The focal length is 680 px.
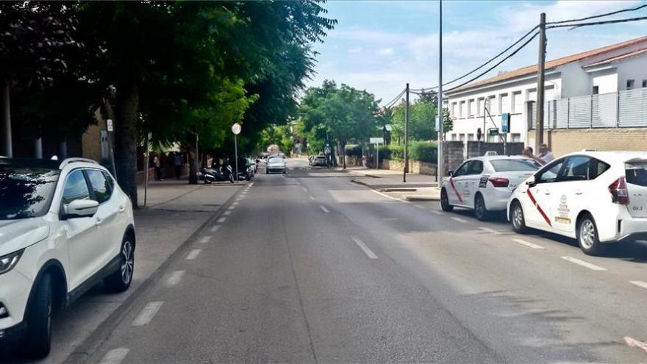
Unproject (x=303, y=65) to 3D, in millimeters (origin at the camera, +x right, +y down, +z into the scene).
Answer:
(-1035, -5984, 34844)

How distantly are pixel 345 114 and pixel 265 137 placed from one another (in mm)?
21801

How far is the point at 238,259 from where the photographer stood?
10211 millimetres

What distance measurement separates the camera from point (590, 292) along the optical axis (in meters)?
7.65

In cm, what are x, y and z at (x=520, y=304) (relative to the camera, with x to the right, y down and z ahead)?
(203, 126, 700)

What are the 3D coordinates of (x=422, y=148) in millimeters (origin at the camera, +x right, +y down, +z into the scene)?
(6918, -2315, 47625)

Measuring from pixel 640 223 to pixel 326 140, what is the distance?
68.6 metres

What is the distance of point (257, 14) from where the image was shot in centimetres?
1512

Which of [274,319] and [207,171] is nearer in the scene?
[274,319]

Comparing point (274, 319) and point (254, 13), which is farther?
point (254, 13)

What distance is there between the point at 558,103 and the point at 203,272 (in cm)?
2462

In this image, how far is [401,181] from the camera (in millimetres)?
37656

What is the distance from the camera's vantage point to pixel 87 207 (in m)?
5.97

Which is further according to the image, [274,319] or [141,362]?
[274,319]

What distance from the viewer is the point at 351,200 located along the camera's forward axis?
2358 cm

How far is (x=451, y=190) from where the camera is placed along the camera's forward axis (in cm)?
1777

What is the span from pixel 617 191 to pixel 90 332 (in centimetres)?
738

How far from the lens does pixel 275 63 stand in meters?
21.1

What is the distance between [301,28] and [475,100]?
39847 mm

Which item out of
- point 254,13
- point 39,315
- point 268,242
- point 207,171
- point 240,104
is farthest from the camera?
point 207,171

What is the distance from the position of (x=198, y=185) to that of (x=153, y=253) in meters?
23.1

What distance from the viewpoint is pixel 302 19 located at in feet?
52.4

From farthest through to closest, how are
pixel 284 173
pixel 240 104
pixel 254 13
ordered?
pixel 284 173 → pixel 240 104 → pixel 254 13
